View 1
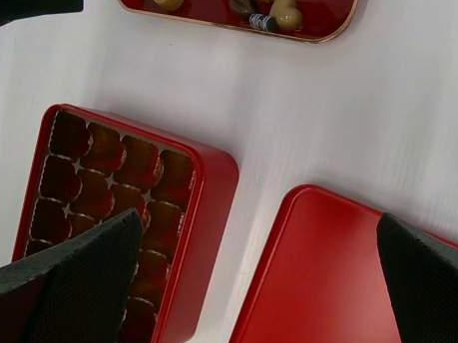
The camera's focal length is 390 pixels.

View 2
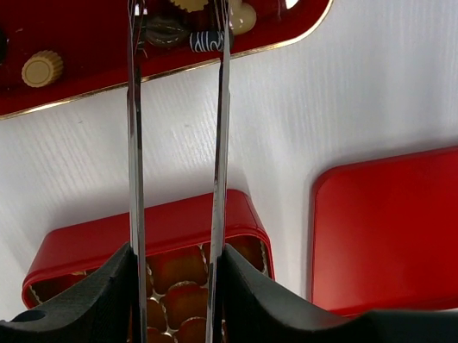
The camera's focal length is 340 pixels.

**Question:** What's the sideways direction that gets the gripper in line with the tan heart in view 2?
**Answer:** right

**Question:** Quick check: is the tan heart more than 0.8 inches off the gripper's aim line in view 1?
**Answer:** yes

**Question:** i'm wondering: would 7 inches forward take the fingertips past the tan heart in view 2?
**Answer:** yes

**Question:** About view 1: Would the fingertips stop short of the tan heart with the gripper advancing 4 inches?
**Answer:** yes

